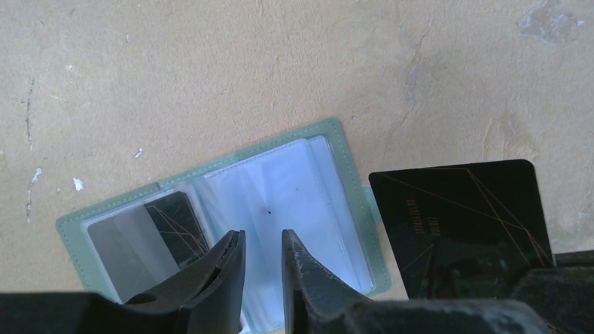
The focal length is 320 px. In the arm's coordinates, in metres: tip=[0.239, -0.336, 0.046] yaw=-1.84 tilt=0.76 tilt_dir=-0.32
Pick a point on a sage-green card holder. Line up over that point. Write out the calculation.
Sage-green card holder: pixel (347, 161)
Going straight down, the gripper lands at: (262, 226)
Gap right in the image ≈ 0.045 m
Gap up in the image ≈ 0.035 m
Image right, in the arm's axes = (cos(yaw), sin(yaw)) = (cos(-1.84), sin(-1.84)) = (-0.266, -0.964)
Image up, in the arm's axes = (-sin(yaw), cos(yaw)) = (0.964, -0.266)
Move = gap right · image right + gap up · image up = 0.045 · (-0.266, -0.964) + 0.035 · (0.964, -0.266) = (0.022, -0.053) m
New position = tip + move = (0.239, -0.336) + (0.022, -0.053) = (0.261, -0.389) m
Length of the move = √(0.022² + (-0.053)²) = 0.057 m
Already lined up (within 0.02 m)? 0.057 ≥ 0.02, so no
